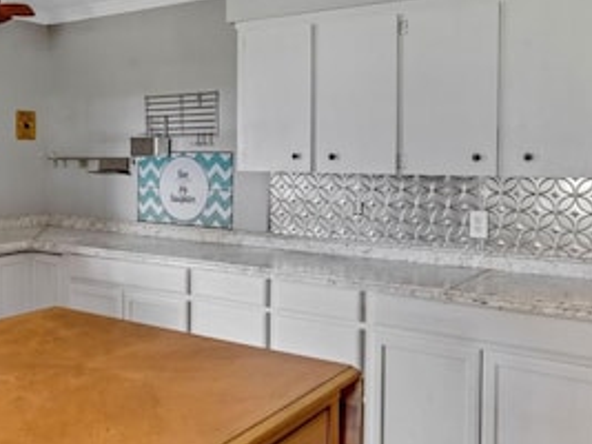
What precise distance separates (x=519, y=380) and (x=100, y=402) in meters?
1.72

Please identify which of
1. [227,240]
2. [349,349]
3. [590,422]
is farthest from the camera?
[227,240]

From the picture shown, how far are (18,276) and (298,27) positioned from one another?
223cm

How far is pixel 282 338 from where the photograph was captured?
3099mm

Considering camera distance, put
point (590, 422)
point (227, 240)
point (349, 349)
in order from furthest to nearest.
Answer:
point (227, 240) > point (349, 349) > point (590, 422)

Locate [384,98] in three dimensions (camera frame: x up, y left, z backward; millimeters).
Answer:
(577, -404, -3149)

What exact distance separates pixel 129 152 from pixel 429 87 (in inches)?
84.8

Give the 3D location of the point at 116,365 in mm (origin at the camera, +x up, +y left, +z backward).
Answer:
(-333, 426, -1596)

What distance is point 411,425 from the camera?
9.32 feet

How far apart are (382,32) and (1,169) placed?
9.35 ft

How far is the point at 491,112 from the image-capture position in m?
2.90

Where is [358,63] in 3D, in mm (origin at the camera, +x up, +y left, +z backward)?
(758, -287, -3199)

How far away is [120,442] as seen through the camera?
118cm

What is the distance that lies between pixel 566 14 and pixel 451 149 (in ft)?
2.31

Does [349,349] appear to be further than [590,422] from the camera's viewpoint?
Yes

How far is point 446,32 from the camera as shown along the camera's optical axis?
2.96 m

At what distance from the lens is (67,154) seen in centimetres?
472

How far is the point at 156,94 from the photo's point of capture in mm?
4224

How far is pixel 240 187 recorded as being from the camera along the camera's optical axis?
394cm

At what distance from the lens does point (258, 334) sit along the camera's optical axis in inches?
125

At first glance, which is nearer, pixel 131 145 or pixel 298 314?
pixel 298 314

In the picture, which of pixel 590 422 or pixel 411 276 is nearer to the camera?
pixel 590 422

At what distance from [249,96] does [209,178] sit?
72cm
